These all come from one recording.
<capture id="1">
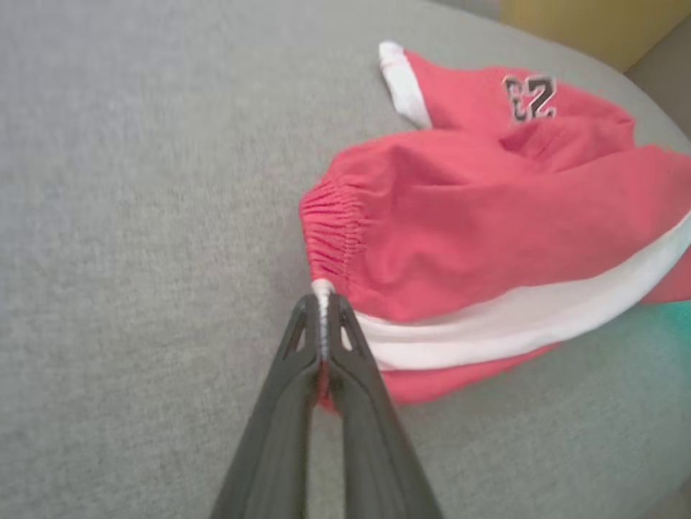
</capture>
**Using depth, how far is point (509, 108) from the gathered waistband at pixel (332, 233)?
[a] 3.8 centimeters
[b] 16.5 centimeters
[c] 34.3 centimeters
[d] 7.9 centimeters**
[b]

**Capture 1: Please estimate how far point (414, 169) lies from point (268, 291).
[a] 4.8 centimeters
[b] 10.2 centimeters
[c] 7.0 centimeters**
[c]

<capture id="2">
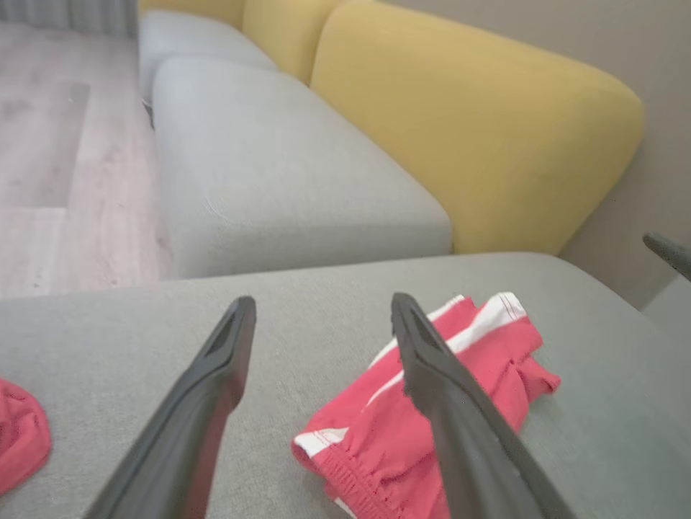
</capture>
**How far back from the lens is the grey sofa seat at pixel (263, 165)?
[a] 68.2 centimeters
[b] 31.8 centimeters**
[a]

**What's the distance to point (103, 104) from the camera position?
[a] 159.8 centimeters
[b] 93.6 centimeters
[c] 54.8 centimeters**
[a]

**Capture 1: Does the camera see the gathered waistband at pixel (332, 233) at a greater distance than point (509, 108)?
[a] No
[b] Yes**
[a]

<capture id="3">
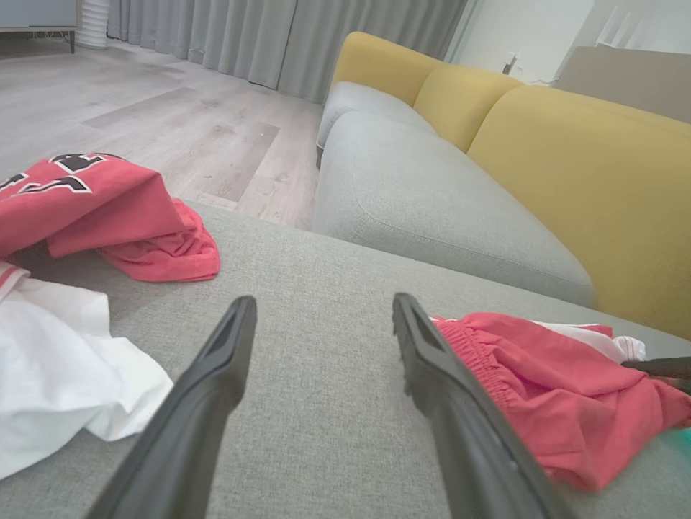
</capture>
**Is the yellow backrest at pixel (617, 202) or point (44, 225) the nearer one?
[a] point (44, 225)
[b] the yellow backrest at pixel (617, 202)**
[a]

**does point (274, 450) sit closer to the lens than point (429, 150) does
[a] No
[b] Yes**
[b]

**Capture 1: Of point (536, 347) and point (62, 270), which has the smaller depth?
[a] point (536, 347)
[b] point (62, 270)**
[b]

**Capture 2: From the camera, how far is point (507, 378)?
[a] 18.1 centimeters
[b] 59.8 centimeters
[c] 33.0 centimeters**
[c]

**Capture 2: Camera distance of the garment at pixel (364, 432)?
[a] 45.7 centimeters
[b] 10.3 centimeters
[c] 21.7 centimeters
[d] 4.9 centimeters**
[c]

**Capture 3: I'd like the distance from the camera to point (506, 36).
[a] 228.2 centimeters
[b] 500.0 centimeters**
[a]

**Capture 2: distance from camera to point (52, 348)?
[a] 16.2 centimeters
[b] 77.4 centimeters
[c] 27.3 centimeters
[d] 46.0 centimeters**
[c]

